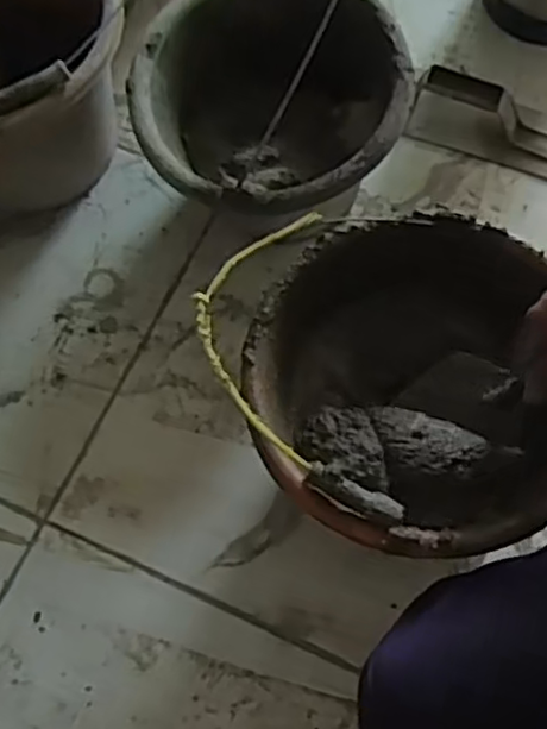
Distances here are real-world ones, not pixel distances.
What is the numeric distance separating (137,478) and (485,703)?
42.8cm

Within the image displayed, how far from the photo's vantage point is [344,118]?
814 mm

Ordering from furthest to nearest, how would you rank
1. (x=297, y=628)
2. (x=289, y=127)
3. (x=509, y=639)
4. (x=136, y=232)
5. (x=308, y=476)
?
1. (x=136, y=232)
2. (x=289, y=127)
3. (x=297, y=628)
4. (x=308, y=476)
5. (x=509, y=639)

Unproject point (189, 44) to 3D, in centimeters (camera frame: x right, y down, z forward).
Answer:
(-7.8, -30.5, 79.8)

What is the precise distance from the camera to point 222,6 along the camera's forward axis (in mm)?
797

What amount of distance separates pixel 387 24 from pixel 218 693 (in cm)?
64.4

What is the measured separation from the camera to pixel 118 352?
2.809 feet

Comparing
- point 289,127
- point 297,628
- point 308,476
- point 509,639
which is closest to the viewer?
point 509,639

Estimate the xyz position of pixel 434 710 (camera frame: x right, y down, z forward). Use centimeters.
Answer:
(10.6, 22.7, 50.3)

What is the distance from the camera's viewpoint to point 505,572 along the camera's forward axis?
1.793 feet

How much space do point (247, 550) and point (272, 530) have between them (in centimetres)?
3.0

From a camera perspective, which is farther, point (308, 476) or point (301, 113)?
point (301, 113)

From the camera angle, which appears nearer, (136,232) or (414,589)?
(414,589)

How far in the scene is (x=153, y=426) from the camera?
2.698 ft

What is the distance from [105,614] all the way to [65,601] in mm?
42

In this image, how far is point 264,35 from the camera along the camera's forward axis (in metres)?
0.805

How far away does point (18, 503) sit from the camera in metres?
0.814

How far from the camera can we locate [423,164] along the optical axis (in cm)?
89.3

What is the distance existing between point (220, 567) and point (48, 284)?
361 mm

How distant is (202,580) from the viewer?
76.3cm

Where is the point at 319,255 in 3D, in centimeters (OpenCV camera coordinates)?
(4.0, -8.9, 66.7)

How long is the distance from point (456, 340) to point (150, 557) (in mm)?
357

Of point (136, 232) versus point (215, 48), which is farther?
point (136, 232)
